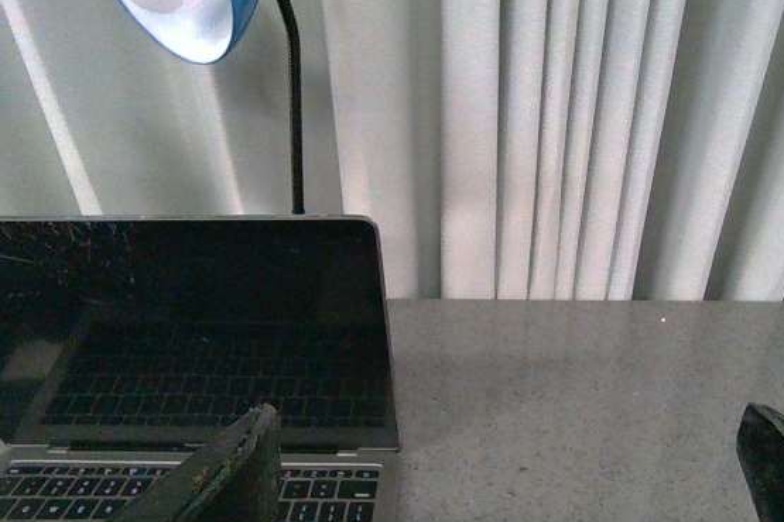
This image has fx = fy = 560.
[request] From the wrist camera, does the laptop show up left or right of the gripper?
[reply] left
[request] Tool tip moves 0.41 metres along its heading. Still short of the laptop afterwards?
[reply] no
